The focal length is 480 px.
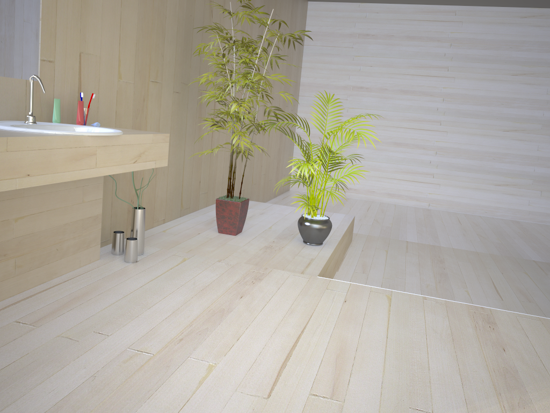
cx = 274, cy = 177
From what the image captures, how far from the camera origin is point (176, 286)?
247 cm

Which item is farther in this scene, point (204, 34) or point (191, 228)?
point (204, 34)

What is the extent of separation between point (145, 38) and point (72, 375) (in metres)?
2.27

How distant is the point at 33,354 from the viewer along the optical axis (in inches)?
67.0

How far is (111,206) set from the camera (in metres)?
3.06

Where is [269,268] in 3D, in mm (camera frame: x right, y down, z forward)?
(-35, 552, 2913)

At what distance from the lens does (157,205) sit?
3.64 meters

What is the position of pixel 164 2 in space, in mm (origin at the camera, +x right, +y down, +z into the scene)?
(-785, -1237, 3365)

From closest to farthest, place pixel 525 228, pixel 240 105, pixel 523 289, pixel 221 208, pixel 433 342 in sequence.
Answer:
pixel 433 342 < pixel 240 105 < pixel 221 208 < pixel 523 289 < pixel 525 228

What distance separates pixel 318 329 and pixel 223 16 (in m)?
3.20

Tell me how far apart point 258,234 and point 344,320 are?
5.04 feet

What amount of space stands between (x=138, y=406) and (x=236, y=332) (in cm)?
61

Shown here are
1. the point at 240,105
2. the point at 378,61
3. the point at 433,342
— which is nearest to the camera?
the point at 433,342

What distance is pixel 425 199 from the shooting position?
731 centimetres

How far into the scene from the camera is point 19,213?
2.14 metres

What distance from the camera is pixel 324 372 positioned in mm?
1761

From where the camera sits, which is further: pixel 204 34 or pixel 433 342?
pixel 204 34

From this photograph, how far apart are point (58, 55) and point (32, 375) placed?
1578 mm

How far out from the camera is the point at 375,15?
725cm

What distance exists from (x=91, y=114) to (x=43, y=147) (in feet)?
3.66

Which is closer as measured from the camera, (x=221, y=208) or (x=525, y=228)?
(x=221, y=208)

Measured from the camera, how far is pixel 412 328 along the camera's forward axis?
2229 mm

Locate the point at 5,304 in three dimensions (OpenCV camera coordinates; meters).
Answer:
(-1.18, 0.55, 2.08)
